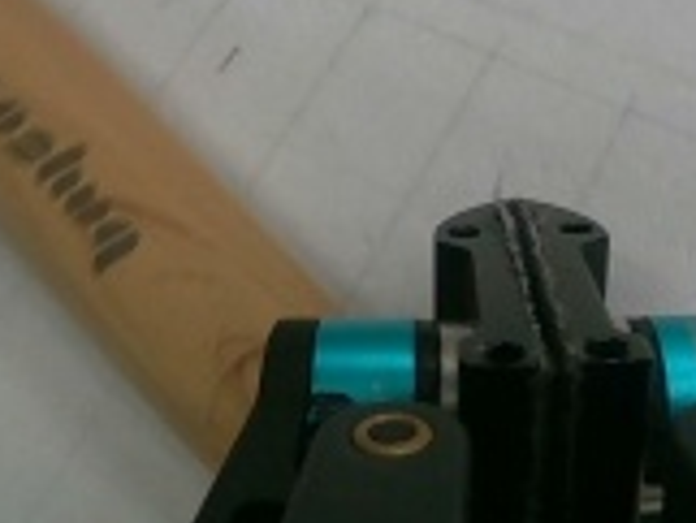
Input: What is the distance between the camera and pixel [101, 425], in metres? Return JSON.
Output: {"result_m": 0.116}
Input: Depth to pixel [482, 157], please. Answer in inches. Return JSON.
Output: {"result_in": 4.8}
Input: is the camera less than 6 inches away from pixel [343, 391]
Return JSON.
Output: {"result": true}
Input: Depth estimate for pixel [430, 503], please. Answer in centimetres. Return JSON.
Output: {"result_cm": 6.1}
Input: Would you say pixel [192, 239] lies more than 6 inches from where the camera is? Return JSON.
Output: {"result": false}
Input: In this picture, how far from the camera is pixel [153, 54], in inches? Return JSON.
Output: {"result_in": 5.3}
